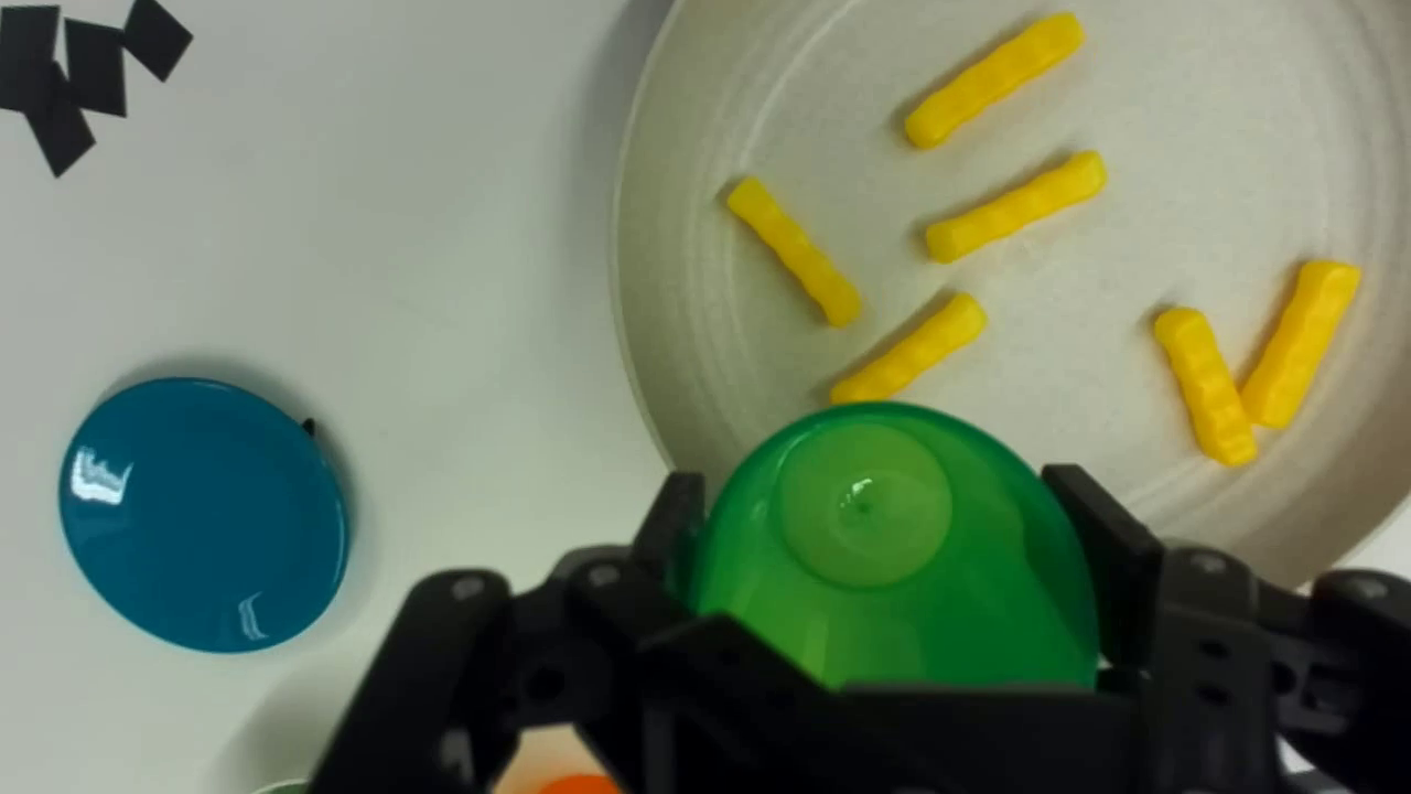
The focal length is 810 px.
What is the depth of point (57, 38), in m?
0.250
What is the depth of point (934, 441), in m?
0.148
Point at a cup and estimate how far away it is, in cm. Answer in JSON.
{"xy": [865, 501], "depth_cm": 14.6}
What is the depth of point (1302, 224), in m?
0.243
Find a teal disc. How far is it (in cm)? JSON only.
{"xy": [204, 515], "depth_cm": 27.6}
